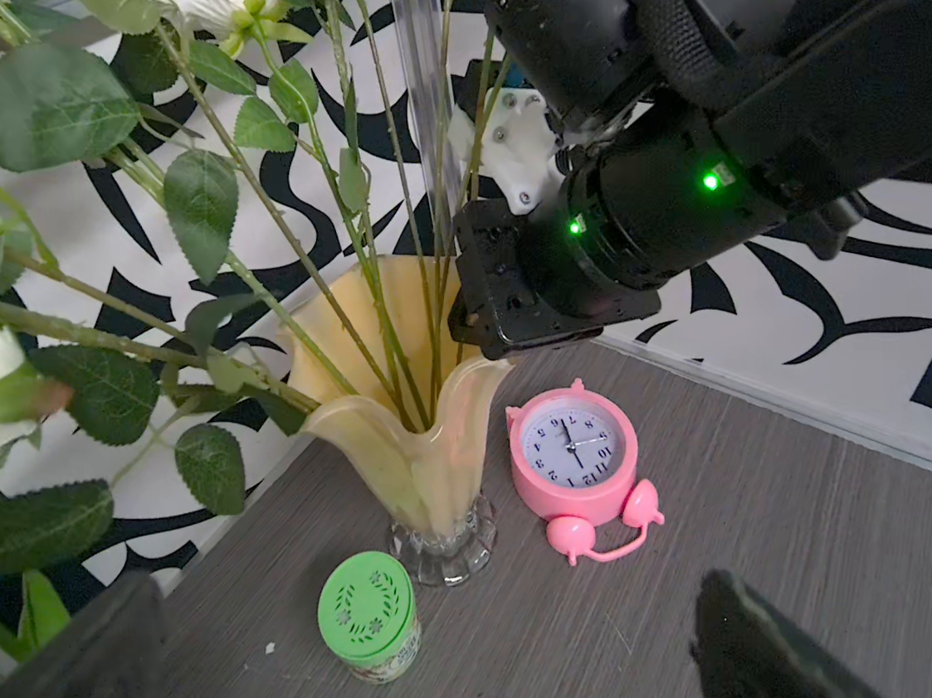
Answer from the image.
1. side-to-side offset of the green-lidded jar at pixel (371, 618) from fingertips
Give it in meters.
left 0.032 meters
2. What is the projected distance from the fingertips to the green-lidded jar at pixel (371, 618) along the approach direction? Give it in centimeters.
18.4 centimeters
